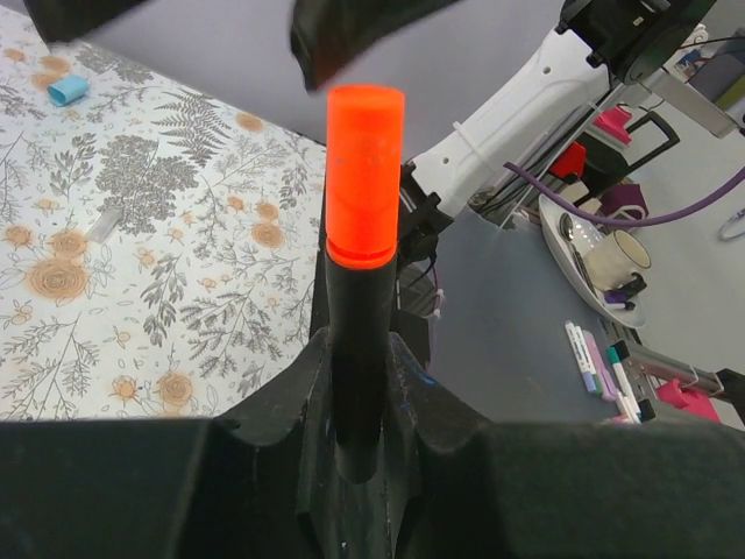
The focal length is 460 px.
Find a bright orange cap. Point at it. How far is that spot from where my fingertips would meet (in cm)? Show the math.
Where the fingertips would meet: at (359, 339), depth ~ 14.9 cm
Bright orange cap: at (366, 113), depth ~ 8.2 cm
Ahead = object depth - fingertip depth = 8.2 - 14.9 = -6.7 cm
Right of the fingertips ~ 0.2 cm
Down from the fingertips ~ -4.8 cm
Total distance = sqrt(ahead**2 + right**2 + down**2) = sqrt((-6.7)**2 + 0.2**2 + (-4.8)**2) = 8.2 cm
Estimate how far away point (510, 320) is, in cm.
67.2
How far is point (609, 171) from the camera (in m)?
1.72
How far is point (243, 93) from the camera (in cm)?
69.5
